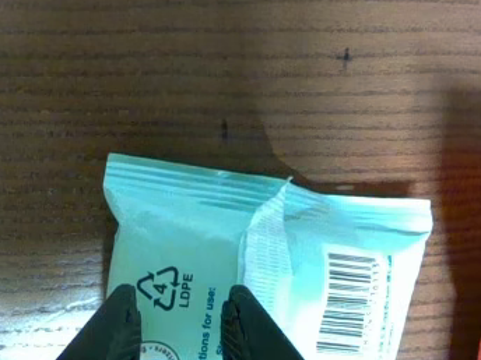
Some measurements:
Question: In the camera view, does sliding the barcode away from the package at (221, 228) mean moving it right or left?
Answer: Right

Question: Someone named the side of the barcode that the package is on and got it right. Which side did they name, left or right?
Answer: Left

